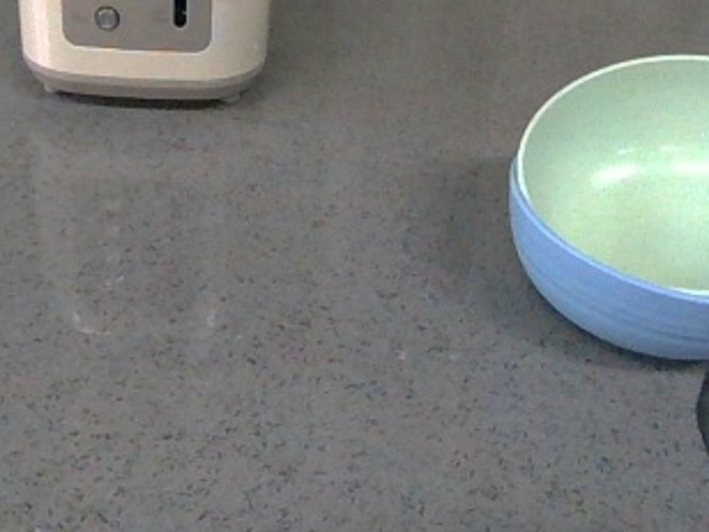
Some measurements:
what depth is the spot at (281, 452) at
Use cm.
approx. 34.1 cm

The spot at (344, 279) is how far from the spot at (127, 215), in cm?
approx. 11.3 cm

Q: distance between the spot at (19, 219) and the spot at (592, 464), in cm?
approx. 27.6 cm

